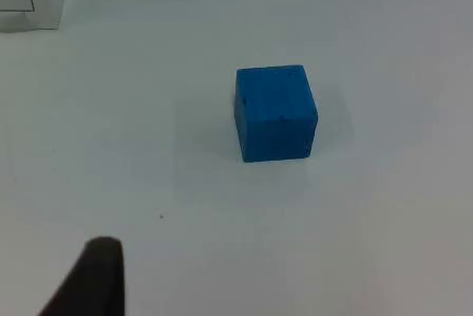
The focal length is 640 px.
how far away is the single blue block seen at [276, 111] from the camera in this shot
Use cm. It's 43.6 cm away.
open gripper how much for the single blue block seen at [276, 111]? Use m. I'd put it at 0.061 m.
